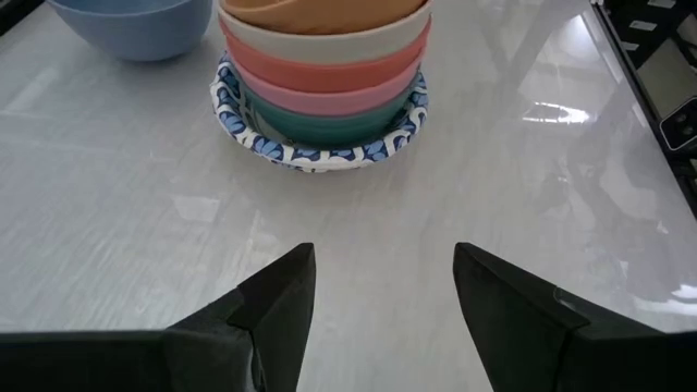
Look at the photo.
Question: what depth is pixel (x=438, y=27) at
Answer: 46.1 centimetres

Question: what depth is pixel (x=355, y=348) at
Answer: 23.2 centimetres

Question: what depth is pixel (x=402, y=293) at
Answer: 25.7 centimetres

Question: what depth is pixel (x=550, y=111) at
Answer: 38.8 centimetres

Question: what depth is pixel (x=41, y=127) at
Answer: 30.7 centimetres

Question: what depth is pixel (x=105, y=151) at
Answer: 30.0 centimetres

